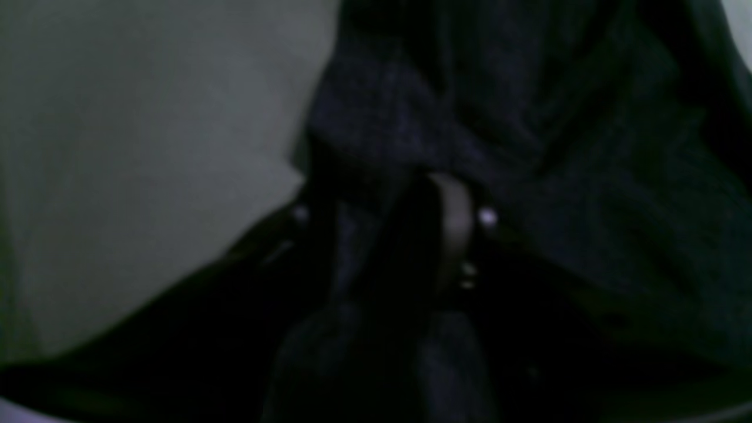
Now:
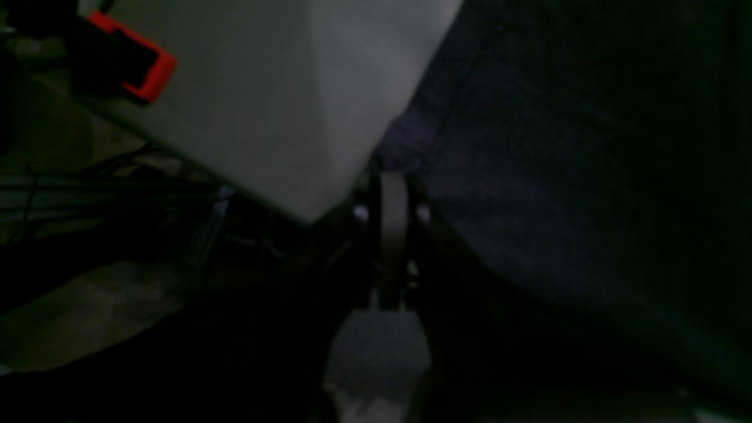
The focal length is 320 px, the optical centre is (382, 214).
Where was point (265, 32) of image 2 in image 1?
out of view
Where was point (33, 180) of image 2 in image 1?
out of view
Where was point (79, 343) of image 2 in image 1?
out of view
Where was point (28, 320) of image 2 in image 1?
out of view
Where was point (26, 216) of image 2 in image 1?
out of view
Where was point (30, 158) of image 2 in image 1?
out of view
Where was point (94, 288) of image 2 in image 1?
out of view
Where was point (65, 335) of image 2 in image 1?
out of view
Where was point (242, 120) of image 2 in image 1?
out of view
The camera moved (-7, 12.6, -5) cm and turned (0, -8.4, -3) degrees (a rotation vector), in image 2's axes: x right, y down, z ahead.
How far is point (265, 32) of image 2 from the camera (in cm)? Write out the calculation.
Same point in image 1: out of view, so can't triangulate
Estimated depth: about 17.5 cm
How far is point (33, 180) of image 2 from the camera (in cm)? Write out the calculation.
Same point in image 1: out of view, so can't triangulate
Estimated depth: about 40.2 cm
